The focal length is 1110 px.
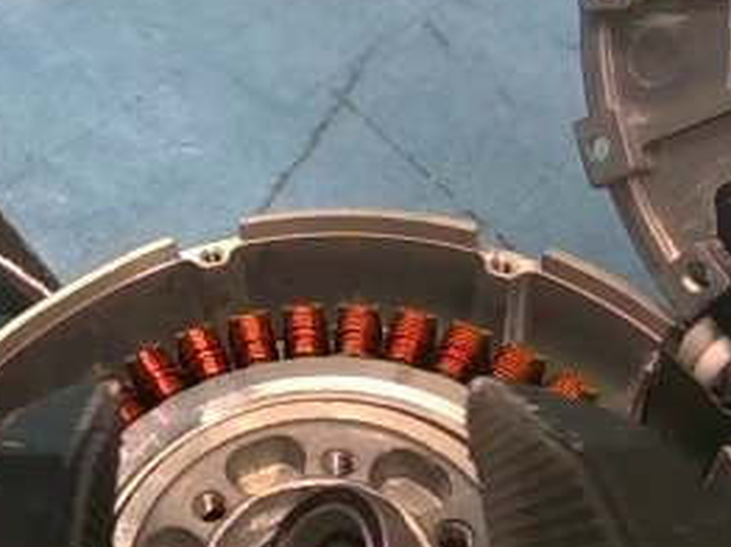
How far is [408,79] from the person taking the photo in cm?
20.0

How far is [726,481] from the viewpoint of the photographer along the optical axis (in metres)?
0.11

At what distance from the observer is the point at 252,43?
0.688ft

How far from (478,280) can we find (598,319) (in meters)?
0.01

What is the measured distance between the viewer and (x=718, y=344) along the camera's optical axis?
11.4cm

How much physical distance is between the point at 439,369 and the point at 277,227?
0.03 metres

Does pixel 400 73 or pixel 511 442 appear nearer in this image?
pixel 511 442

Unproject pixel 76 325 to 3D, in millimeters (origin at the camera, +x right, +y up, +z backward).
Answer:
(-33, -6, -123)

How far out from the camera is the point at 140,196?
0.18 m

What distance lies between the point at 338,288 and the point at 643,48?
4.1cm

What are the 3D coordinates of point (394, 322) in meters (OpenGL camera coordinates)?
(0.003, -0.006, -0.132)

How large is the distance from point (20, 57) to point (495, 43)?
0.09 meters

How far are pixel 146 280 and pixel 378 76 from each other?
0.09 m

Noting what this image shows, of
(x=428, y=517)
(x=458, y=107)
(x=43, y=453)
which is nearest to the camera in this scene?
(x=43, y=453)

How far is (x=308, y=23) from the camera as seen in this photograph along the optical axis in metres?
0.21

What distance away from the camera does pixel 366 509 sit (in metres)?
0.11

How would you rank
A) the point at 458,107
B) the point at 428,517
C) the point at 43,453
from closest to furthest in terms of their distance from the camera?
the point at 43,453 < the point at 428,517 < the point at 458,107

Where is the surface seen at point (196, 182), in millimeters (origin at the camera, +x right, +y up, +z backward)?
(-28, 15, -183)

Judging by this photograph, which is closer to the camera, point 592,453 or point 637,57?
point 592,453

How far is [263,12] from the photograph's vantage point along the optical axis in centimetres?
21.6

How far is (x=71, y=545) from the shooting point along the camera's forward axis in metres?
0.07

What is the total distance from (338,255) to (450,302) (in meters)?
0.01
